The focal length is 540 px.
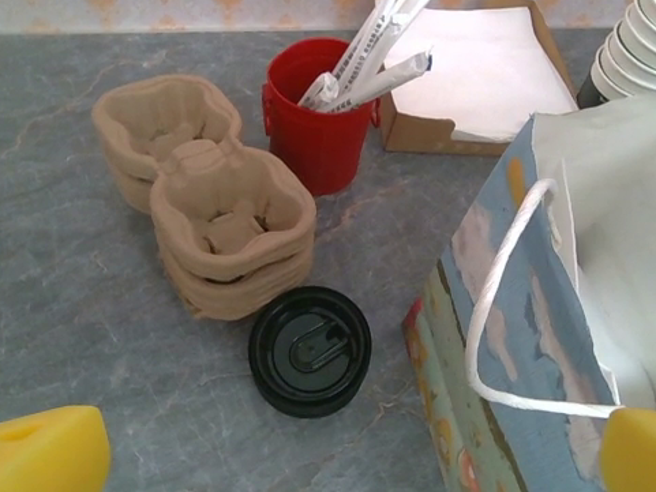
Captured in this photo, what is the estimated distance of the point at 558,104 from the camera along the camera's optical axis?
55.6 cm

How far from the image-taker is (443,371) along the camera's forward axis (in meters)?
0.38

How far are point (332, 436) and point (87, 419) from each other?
0.35 m

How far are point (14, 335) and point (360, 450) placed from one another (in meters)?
0.29

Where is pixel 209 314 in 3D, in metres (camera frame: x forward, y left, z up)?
(0.400, 0.087, -0.050)

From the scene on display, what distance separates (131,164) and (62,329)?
149mm

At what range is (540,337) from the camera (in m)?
0.24

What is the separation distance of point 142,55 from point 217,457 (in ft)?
1.44

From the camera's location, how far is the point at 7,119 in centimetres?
53.7

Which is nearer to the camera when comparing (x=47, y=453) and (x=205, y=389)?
(x=47, y=453)

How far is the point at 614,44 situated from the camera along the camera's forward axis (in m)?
0.49

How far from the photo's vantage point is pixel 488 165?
57.9 cm

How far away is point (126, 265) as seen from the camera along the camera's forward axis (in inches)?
18.59

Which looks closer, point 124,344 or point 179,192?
point 179,192

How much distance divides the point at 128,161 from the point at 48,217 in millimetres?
138

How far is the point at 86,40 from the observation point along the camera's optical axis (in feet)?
1.98

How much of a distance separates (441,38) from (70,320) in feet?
1.59

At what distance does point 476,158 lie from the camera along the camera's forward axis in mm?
581

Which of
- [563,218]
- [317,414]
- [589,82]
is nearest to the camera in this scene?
[563,218]

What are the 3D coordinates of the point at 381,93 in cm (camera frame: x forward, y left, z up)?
(40.5, -4.1, 11.6)

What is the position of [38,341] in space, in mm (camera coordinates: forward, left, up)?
(431, 228, -75)

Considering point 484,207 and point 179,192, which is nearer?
point 484,207

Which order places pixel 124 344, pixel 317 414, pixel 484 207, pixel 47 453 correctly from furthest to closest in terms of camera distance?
1. pixel 124 344
2. pixel 317 414
3. pixel 484 207
4. pixel 47 453
